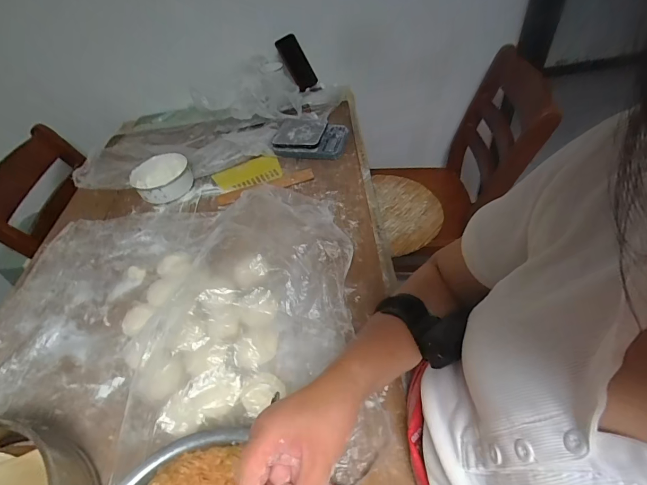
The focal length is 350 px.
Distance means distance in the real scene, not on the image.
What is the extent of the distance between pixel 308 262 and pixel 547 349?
1.307ft

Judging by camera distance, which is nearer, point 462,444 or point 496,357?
point 496,357

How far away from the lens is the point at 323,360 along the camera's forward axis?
520 millimetres

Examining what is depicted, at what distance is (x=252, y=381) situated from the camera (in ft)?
1.652

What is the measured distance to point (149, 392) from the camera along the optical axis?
1.567ft

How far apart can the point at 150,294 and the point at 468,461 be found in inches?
23.13

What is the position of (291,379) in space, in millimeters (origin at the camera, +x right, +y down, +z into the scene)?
(-47, 205, 517)

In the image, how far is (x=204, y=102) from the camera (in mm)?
1082

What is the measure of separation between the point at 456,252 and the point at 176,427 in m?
0.420

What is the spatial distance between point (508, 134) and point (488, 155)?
0.138m

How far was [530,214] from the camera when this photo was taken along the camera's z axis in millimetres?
264

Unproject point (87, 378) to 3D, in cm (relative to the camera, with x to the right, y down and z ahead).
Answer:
(-37.8, 21.9, 55.5)

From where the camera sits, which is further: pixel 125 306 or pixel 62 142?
pixel 62 142

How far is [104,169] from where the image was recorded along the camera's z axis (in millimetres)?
974

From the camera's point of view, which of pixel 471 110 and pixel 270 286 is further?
pixel 471 110

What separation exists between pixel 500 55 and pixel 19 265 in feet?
5.634

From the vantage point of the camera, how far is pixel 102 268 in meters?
0.713

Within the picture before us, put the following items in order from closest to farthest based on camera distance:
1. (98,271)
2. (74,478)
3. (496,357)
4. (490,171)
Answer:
(496,357) < (74,478) < (98,271) < (490,171)

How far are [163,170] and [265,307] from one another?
1.766 ft

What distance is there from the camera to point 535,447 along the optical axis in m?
0.214

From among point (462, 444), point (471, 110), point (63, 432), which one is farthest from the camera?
point (471, 110)

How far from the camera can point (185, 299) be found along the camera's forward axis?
0.552 metres

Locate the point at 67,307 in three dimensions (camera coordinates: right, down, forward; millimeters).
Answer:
(-496, 126, 670)
